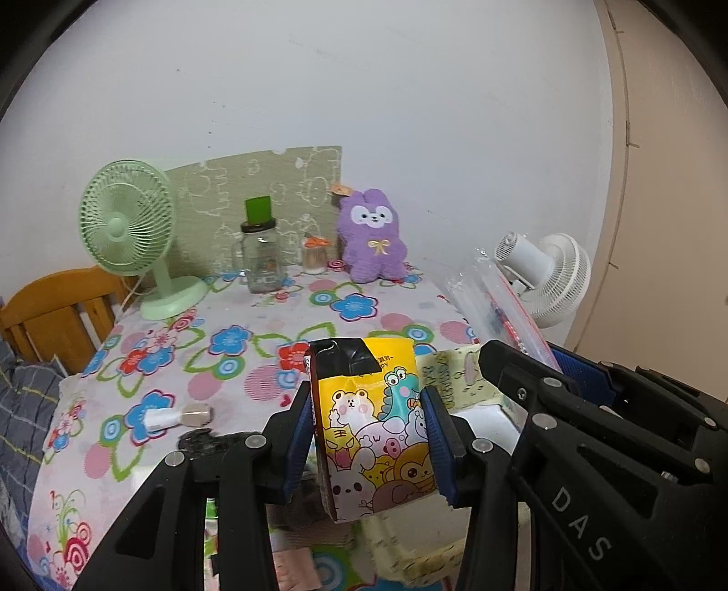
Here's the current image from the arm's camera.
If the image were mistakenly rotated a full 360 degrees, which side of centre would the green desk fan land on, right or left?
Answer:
Left.
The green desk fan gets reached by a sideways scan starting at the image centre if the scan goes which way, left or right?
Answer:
Left.
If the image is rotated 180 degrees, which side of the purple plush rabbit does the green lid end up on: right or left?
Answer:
Right.
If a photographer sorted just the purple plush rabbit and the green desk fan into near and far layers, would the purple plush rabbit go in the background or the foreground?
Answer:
The background.
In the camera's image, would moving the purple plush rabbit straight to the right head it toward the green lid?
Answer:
No.
